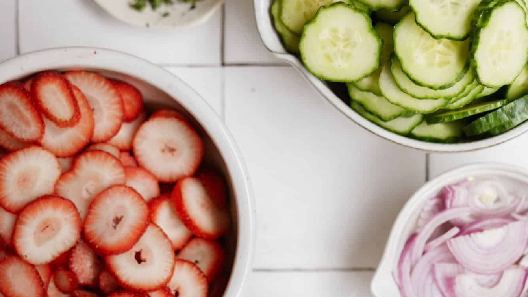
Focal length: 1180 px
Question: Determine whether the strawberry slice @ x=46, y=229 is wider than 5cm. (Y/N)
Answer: N

